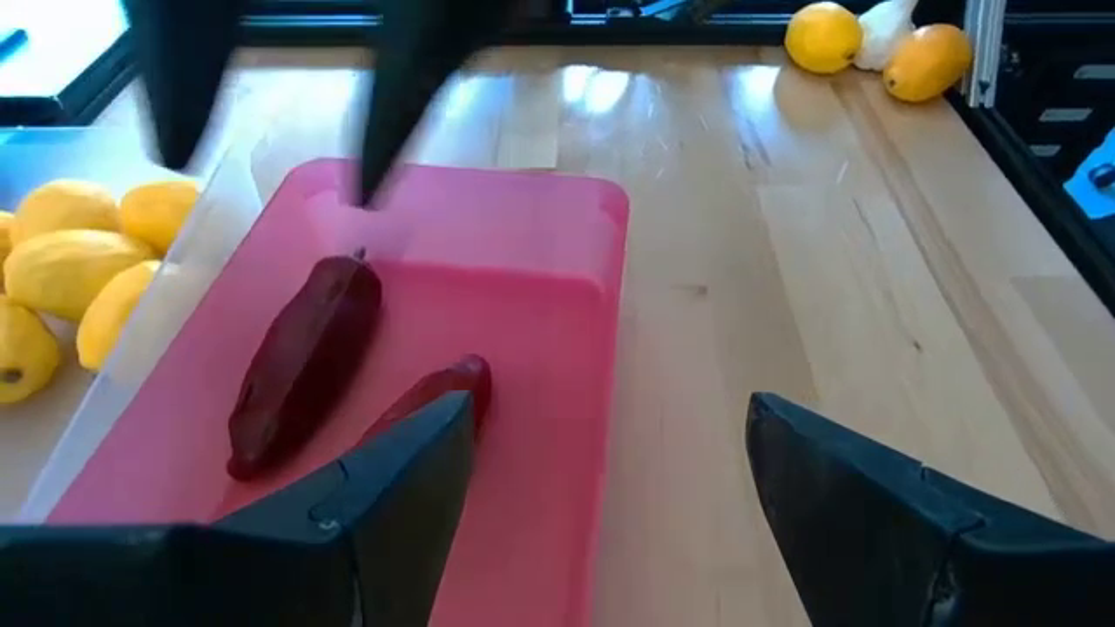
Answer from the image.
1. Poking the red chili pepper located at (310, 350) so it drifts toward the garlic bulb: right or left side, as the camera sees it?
left
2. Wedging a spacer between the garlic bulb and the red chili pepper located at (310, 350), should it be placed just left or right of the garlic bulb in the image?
left
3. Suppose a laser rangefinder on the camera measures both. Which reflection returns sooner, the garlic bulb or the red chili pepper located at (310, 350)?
the red chili pepper
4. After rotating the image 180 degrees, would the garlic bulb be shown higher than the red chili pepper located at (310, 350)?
no
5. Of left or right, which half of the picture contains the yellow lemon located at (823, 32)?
right
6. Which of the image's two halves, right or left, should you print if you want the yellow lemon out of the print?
left
